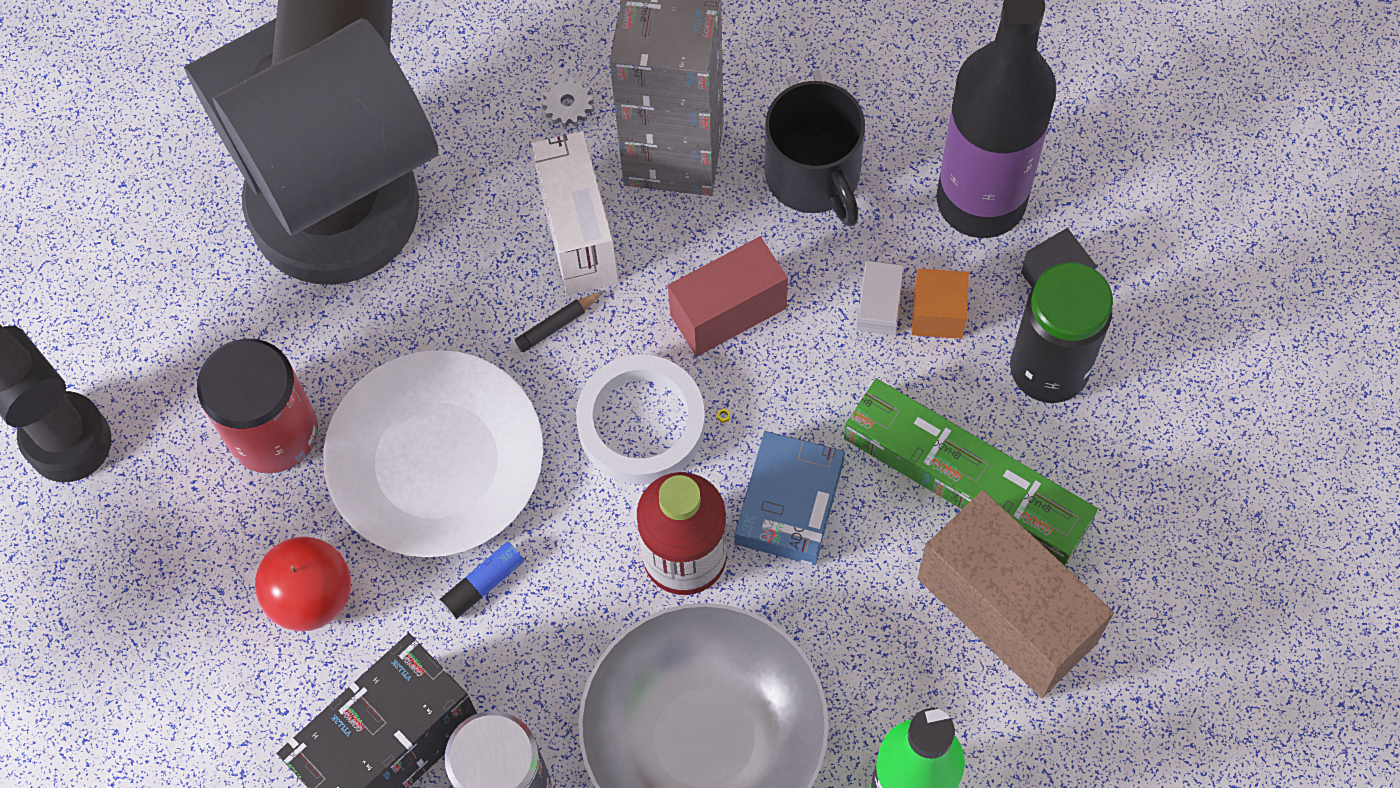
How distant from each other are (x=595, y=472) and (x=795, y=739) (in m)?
0.271

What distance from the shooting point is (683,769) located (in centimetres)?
165.9

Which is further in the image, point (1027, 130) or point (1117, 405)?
point (1117, 405)

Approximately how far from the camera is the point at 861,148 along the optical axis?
5.845 feet

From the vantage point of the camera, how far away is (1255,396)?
1.765 meters

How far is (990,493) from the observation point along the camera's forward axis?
5.575ft

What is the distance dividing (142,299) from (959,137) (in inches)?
26.90

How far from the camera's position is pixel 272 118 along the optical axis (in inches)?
58.45

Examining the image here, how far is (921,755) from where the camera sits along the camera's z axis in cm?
144.4

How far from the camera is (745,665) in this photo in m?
1.678

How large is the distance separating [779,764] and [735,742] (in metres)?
0.039

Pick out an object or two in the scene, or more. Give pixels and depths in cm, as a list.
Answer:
- block (880, 297): 177.6 cm
- bottle (997, 127): 164.7 cm

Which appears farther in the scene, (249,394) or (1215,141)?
(1215,141)

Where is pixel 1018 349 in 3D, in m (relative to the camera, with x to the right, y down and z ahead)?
(0.250, -0.035, 1.723)

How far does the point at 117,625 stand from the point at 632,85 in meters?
0.581

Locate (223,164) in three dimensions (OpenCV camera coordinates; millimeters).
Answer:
(-404, -195, 1861)

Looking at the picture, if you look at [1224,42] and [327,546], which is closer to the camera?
[327,546]

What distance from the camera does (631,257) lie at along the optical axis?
71.71 inches
